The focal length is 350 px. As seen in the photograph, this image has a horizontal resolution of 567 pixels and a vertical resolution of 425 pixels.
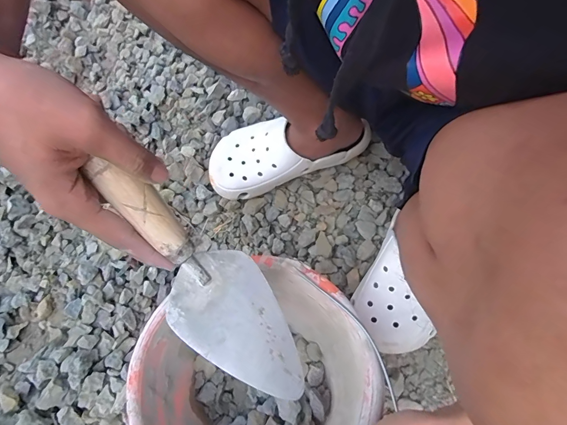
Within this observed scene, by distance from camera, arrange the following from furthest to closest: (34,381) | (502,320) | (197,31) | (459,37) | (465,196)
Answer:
1. (34,381)
2. (197,31)
3. (459,37)
4. (465,196)
5. (502,320)

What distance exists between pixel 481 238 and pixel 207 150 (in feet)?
1.71

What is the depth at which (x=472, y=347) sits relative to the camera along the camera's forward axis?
118 millimetres

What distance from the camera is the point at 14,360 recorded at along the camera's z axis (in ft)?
1.58

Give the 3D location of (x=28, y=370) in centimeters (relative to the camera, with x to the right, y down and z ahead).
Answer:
(-34.6, 21.5, 44.5)

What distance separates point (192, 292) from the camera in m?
0.30

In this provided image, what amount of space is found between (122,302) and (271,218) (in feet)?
0.86

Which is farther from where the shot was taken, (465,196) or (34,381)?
(34,381)

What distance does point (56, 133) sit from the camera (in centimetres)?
17.8

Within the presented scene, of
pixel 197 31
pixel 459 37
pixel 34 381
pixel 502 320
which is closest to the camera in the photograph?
pixel 502 320

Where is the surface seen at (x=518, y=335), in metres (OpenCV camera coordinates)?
(0.061, 0.032, 0.094)

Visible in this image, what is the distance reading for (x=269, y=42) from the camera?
29.1cm

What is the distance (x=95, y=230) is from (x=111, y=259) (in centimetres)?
33.2

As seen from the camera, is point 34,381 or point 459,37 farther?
point 34,381

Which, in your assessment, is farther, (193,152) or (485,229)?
(193,152)

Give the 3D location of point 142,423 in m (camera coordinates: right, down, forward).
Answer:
(-0.135, 0.202, 0.320)

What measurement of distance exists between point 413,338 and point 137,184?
39.0 cm

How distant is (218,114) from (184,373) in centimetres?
40.7

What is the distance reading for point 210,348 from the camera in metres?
0.30

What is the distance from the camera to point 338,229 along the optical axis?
56.8 cm

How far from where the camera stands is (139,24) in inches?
27.15

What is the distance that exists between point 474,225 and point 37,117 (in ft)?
0.69

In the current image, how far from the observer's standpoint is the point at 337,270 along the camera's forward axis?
1.781 ft
